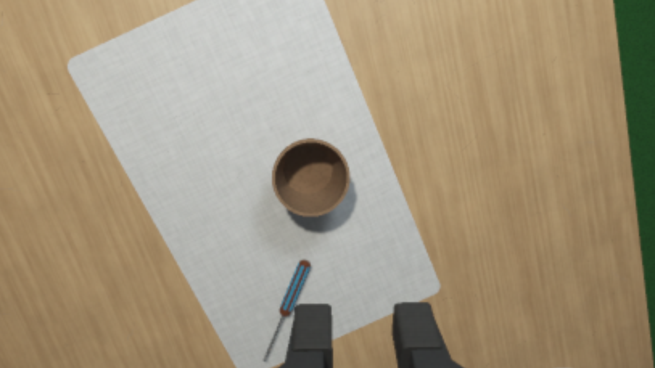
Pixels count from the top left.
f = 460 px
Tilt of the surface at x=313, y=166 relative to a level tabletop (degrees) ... 0
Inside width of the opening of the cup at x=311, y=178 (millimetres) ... 70
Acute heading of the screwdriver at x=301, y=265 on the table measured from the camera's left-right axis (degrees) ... 67
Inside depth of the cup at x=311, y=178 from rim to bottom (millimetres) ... 58
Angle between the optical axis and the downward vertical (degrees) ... 11
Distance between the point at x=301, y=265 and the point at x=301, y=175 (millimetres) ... 101
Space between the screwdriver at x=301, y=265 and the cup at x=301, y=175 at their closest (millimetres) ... 70
